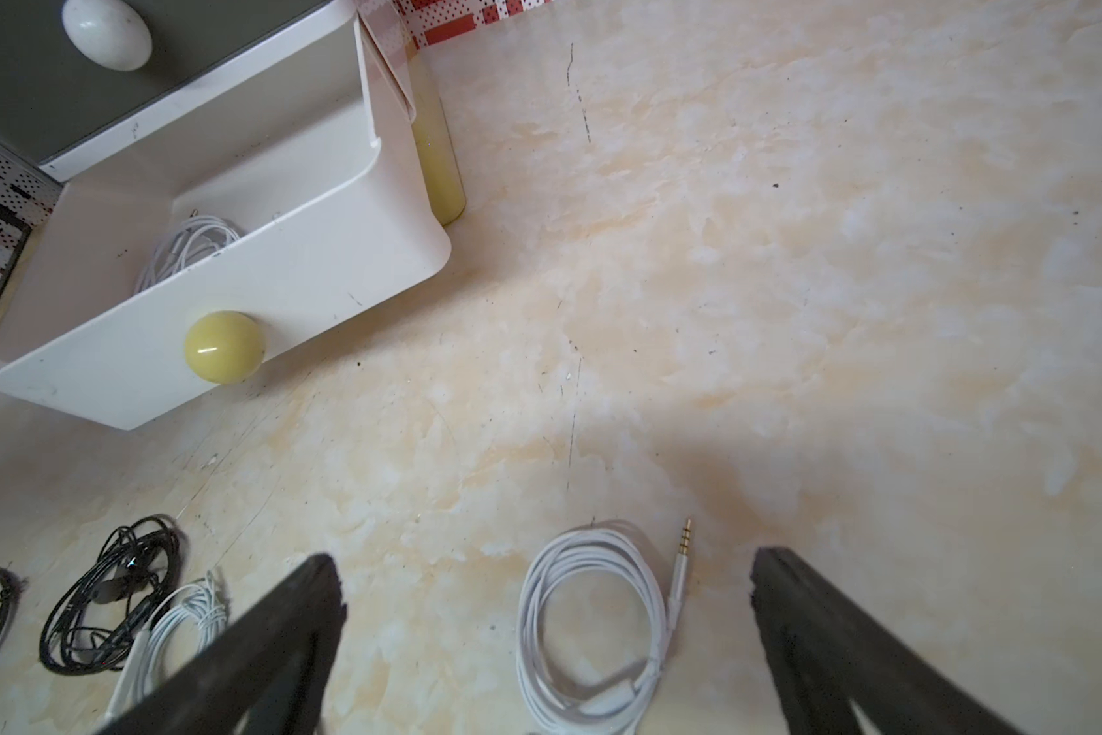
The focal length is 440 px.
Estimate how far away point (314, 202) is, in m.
0.168
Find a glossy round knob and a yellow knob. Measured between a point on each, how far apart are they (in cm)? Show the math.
Glossy round knob: pixel (106, 31), depth ≈ 19.4 cm
Yellow knob: pixel (224, 344), depth ≈ 18.1 cm
Gap across the image ≈ 14.3 cm
Depth gap = 19.4 - 18.1 = 1.3 cm
Distance = √(gap across the image² + depth gap²) = √(14.3² + 1.3²) = 14.4 cm
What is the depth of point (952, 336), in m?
0.199
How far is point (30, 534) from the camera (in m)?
0.315
